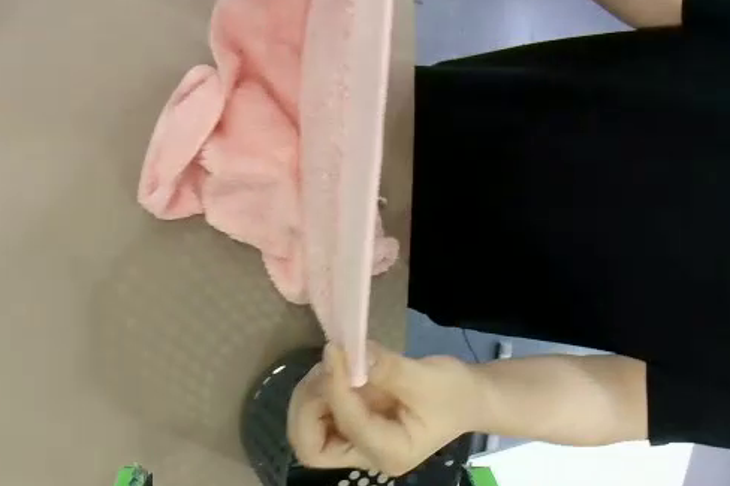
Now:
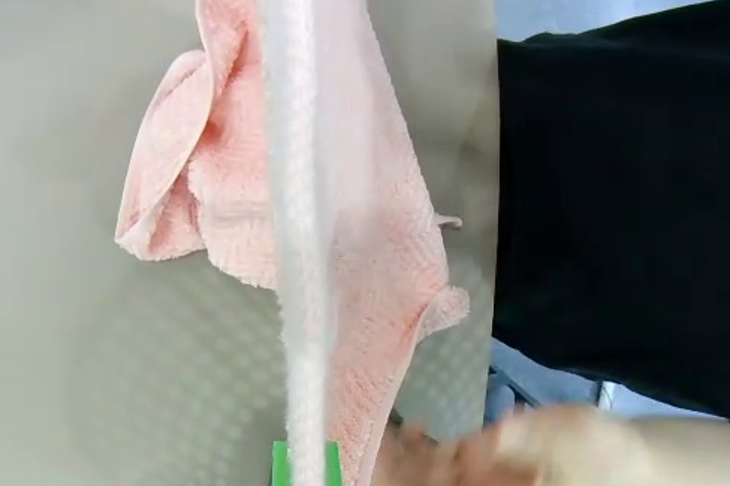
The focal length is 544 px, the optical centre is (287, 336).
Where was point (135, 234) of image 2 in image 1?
[156, 197]
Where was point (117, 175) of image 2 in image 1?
[138, 155]
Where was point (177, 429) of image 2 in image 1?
[172, 359]
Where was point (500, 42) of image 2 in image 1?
[417, 68]
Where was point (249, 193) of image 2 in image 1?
[244, 170]
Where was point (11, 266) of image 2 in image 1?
[48, 221]
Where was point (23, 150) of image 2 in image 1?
[64, 129]
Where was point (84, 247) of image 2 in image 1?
[109, 209]
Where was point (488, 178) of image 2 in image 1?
[405, 173]
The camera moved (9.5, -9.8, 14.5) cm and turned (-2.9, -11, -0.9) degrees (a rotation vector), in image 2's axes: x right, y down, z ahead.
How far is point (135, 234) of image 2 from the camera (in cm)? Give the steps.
In image 1: (156, 197)
Lens distortion: small
With the camera's turn undone = (156, 197) rotated by (2.9, 11, 0.9) degrees = (264, 170)
Parallax in x = 264 - 135 = 129 px
Pixels from centre = 264 - 287 = -23 px
Depth = (focal length * move right - pixels from centre * move ahead) / parallax = (544 * 9.5 - (-23) * 14.5) / 129 = (5168 - (-333.5)) / 129 = 5501.5 / 129 = 42.6 cm
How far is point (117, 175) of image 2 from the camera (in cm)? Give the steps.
In image 1: (138, 155)
Lens distortion: too large to triangulate
Estimated depth ~ 44.7 cm
